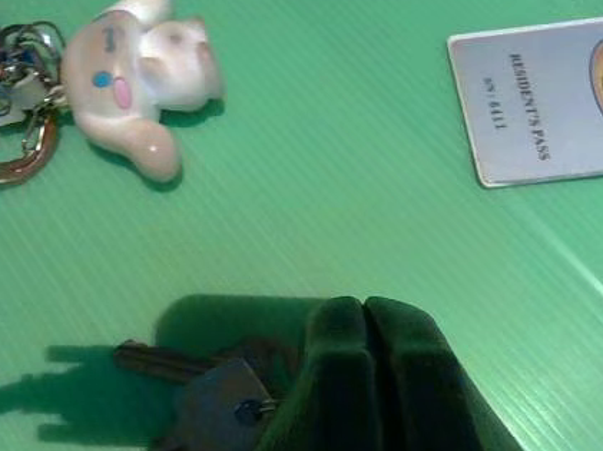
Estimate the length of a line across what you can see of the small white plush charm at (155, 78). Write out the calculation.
Actual span ~ 3.9 cm
Edge pixels: (88, 138), (205, 34)
Apparent span = sqrt((205 - 88)**2 + (138 - 34)**2) = 157 px
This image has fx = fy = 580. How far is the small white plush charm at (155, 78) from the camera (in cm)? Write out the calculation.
Distance from the camera = focal length * actual span / apparent span = 580 * 3.9 / 157 = 14.4 cm
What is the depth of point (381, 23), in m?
0.180
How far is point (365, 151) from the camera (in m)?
0.165
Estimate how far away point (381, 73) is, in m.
0.173
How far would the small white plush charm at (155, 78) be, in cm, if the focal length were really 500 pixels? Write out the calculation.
Distance from the camera = focal length * actual span / apparent span = 500 * 3.9 / 157 = 12.4 cm
